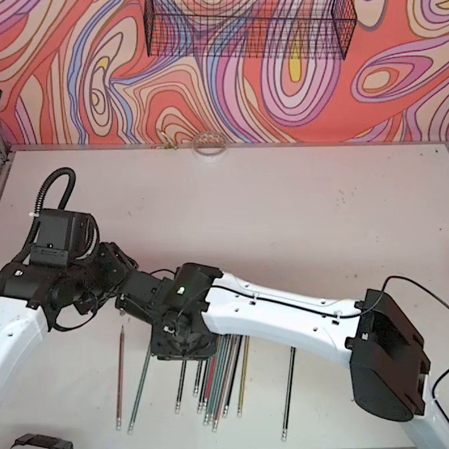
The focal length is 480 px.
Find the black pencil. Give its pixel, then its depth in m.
(291, 370), 0.871 m
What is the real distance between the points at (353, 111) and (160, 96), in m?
0.477
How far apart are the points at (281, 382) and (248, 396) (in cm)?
6.4
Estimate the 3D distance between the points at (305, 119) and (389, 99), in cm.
20.3
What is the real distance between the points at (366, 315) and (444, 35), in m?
0.774
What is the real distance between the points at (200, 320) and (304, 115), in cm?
75.6
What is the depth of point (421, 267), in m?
1.021
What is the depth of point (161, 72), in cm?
110.4
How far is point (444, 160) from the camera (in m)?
1.214
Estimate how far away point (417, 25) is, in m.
1.026
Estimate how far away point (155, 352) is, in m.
0.731
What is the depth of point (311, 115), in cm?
120.1
